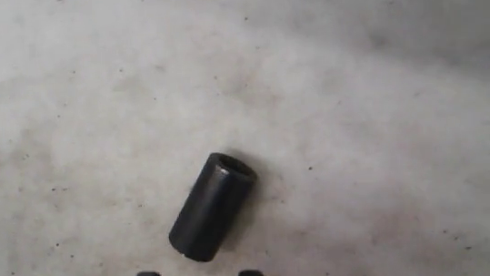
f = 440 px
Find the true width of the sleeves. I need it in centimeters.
approximately 1.7cm
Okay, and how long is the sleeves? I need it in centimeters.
approximately 3.7cm
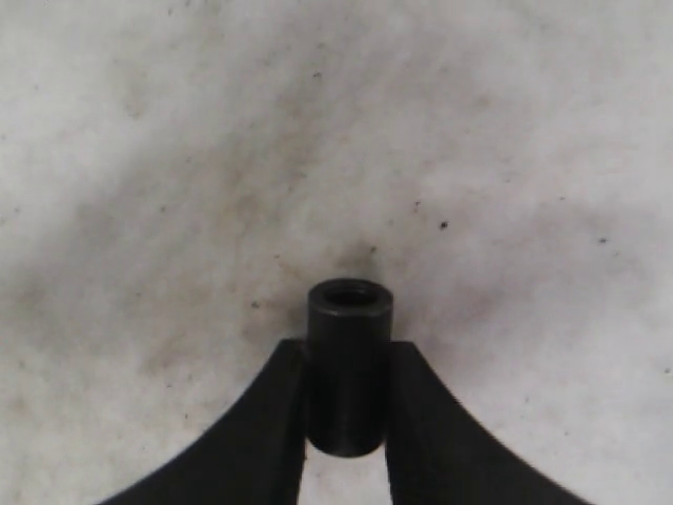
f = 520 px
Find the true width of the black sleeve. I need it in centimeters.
approximately 1.5cm
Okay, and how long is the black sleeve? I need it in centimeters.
approximately 3.6cm
